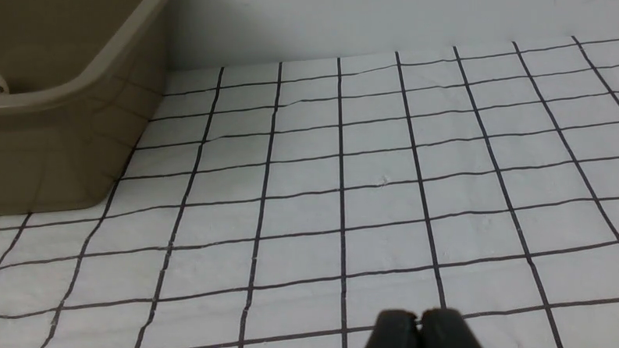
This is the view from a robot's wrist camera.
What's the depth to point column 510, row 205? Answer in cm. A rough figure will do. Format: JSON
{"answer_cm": 39}
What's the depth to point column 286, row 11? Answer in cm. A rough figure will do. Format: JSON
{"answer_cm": 58}
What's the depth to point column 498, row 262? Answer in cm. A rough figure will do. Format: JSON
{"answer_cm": 35}
